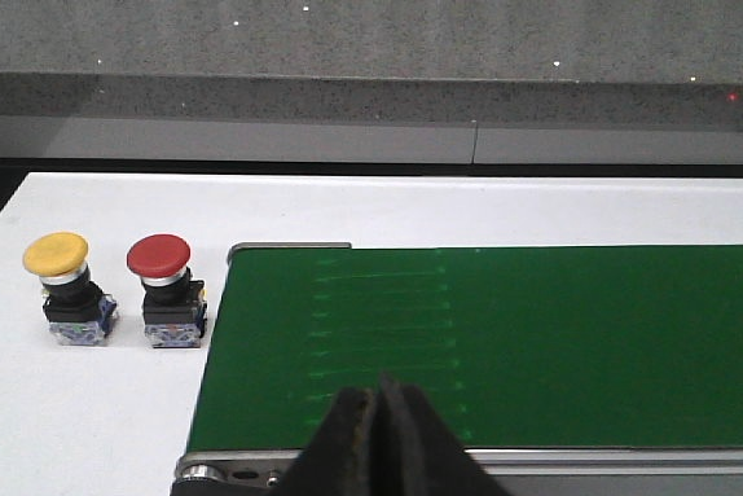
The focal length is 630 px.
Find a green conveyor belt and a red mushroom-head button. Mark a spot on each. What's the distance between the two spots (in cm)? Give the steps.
Green conveyor belt: pixel (612, 346), depth ≈ 34.8 cm
Red mushroom-head button: pixel (158, 255), depth ≈ 39.6 cm
Offset in the image plane ≈ 26.9 cm
Depth offset = 39.6 − 34.8 = 4.8 cm
Straight-line distance = √(offset in the image plane² + depth offset²) = √(26.9² + 4.8²) = 27.3 cm
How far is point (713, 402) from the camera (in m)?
0.321
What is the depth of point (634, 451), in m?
0.303
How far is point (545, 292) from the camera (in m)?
0.381
